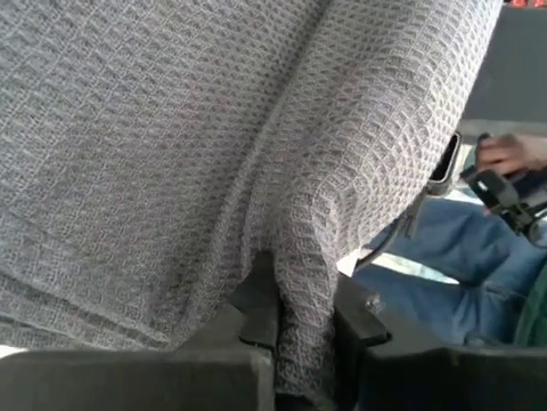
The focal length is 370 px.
the surface at (x=432, y=306) observed depth: 777 mm
the surface at (x=439, y=175) observed depth: 281 mm
the surface at (x=525, y=78) observed depth: 1293 mm
the surface at (x=403, y=296) observed depth: 801 mm
the surface at (x=513, y=54) observed depth: 1289 mm
the surface at (x=218, y=293) observed depth: 131 mm
camera-to-surface at (x=452, y=328) distance: 759 mm
